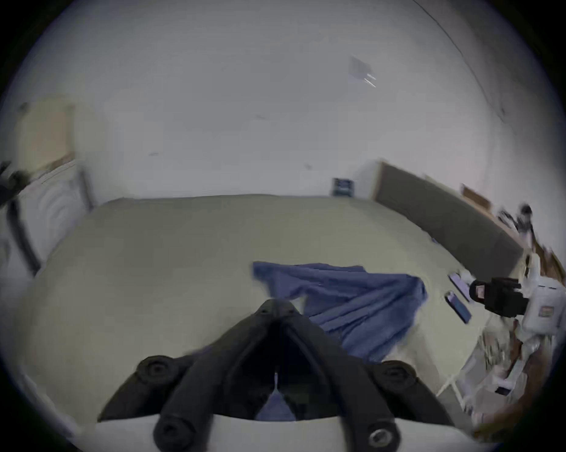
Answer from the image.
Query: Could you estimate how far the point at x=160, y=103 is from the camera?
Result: The depth is 63.5 cm.
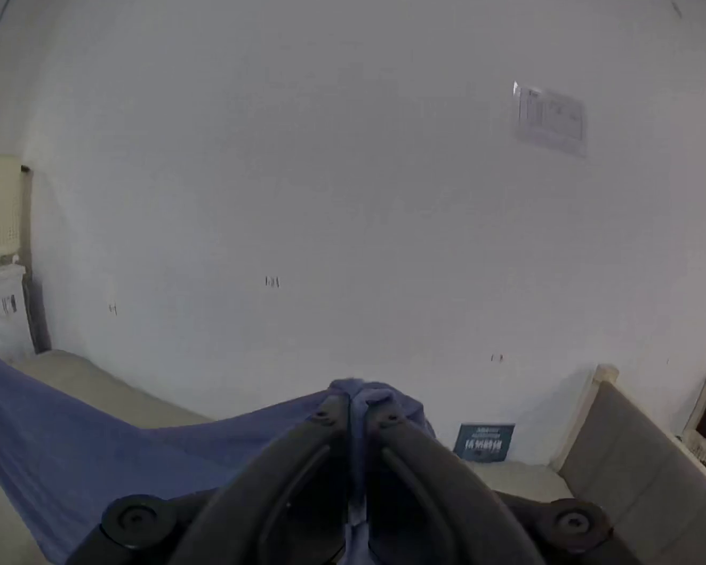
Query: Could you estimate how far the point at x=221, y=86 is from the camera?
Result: The depth is 68.1 cm.
